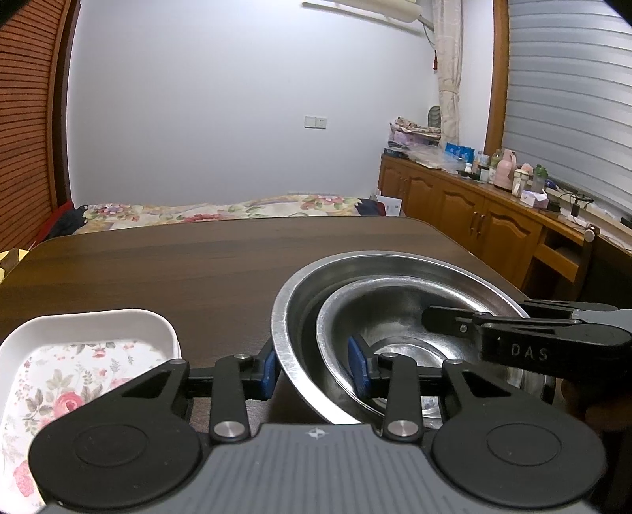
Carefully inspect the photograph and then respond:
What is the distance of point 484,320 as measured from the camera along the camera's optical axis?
0.151 metres

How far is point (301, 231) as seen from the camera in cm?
42.0

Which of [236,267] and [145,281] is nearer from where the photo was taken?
[145,281]

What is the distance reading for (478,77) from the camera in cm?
157.4

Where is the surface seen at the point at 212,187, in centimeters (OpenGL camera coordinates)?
(-81.4, 65.7, -207.6)

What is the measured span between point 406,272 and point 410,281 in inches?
0.41

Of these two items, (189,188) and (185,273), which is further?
(189,188)

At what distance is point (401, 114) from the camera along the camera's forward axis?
7.178 ft

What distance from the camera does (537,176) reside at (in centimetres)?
125.2

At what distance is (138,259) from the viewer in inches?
12.12

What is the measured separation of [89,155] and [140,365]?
238.4cm

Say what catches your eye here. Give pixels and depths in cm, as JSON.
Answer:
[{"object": "smaller steel bowl", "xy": [379, 312], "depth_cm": 20.5}, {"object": "large steel bowl", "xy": [288, 315], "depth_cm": 15.1}, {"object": "dark wooden table", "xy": [177, 256], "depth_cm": 32.3}, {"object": "floral white dish", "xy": [78, 355], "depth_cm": 15.4}, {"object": "bed", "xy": [222, 208], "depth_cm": 136.9}]

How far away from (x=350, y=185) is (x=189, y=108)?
1.456 m

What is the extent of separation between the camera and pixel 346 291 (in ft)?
0.627

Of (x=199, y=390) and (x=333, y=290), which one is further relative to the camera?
(x=333, y=290)

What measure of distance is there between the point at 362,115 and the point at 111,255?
2.297 meters

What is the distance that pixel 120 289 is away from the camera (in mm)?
254

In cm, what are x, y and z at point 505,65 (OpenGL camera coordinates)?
(130.2, 145.4, -133.8)
